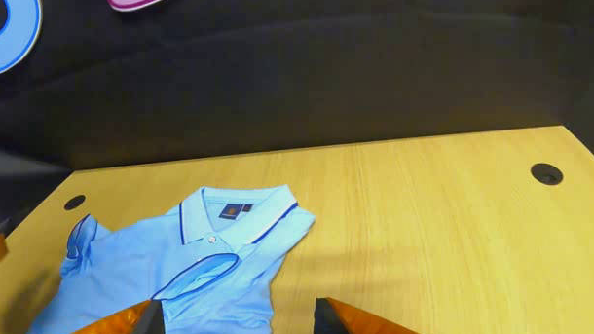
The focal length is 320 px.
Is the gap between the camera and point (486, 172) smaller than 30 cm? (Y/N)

N.

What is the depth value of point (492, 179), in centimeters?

Looks like 34.8 cm.

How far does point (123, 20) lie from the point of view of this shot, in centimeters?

Point (123, 20) sits about 32.5 cm away.

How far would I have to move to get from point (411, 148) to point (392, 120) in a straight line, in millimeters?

Around 54 mm, point to point.

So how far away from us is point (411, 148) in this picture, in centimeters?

44.4 cm or so.

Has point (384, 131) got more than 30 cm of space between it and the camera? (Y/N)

Y.

